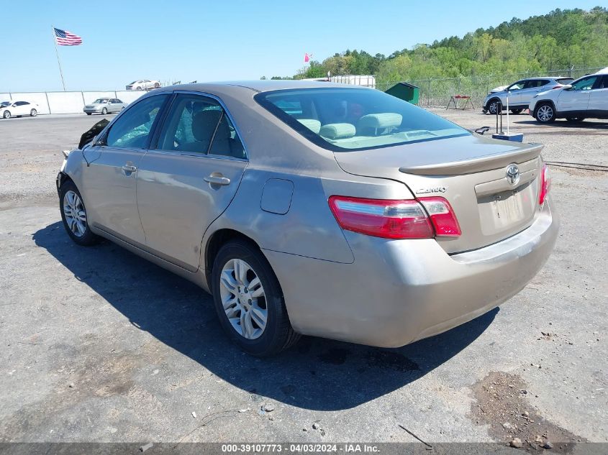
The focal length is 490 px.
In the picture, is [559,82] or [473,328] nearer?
[473,328]

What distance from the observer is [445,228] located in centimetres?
243

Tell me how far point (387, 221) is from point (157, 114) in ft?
7.98

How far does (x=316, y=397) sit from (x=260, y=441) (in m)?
0.45

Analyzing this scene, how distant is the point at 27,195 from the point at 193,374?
7.05 meters

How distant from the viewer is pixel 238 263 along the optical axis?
305 cm

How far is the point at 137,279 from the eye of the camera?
14.8 ft

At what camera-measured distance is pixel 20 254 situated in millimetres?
5355

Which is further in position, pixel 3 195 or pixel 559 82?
pixel 559 82

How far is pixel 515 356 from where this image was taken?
3094 millimetres

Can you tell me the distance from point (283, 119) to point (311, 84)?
3.25 feet

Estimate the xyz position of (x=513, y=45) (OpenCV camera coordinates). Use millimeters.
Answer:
(30301, -26344, 71062)

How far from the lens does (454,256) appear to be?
2.48m

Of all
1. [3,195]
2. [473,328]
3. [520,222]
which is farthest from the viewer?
[3,195]

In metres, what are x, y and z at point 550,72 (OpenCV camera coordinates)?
(19.16, -12.01, 38.12)

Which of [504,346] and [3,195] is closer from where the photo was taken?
[504,346]

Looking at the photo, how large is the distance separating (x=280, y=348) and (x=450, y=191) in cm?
137

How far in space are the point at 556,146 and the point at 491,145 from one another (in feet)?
35.5

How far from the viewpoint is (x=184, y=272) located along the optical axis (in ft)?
11.9

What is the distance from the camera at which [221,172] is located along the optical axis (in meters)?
3.14

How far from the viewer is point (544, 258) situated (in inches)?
120

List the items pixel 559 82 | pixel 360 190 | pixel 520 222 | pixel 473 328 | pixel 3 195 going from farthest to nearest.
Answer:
pixel 559 82
pixel 3 195
pixel 473 328
pixel 520 222
pixel 360 190

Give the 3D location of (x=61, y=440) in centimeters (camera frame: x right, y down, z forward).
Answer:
(-120, 106, 243)
